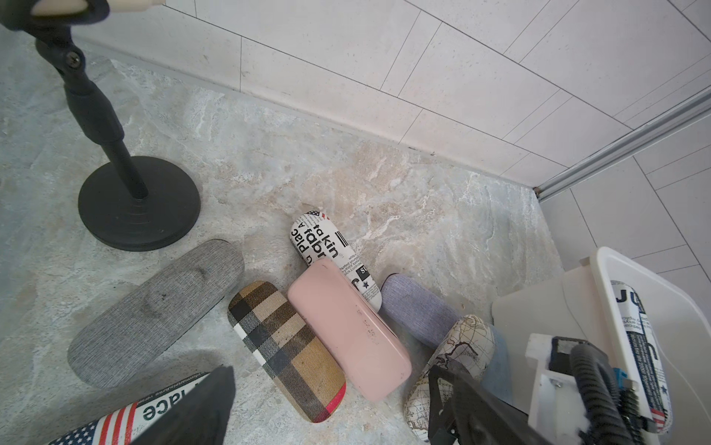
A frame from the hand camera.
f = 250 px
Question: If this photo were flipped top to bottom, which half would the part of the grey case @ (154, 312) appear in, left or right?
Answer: left

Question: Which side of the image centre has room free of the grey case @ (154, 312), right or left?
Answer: right

